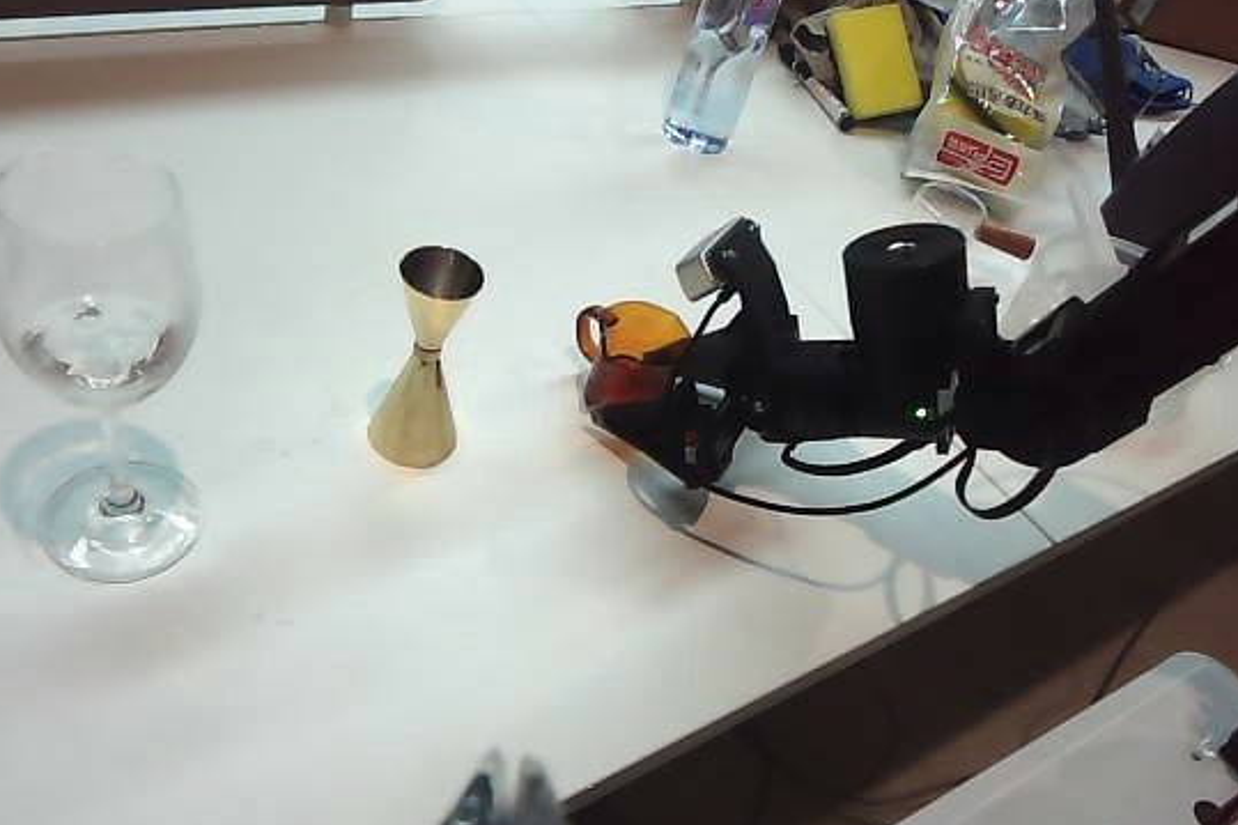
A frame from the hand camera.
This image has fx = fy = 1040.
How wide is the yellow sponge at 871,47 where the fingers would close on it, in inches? about 2.8 inches
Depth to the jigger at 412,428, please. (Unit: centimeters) about 59.2 centimeters
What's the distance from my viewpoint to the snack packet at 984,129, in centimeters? about 93.1 centimeters
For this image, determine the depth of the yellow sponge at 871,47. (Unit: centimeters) about 101.6 centimeters
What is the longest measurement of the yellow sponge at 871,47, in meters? about 0.106 meters
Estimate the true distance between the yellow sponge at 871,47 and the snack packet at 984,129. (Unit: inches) about 6.1 inches
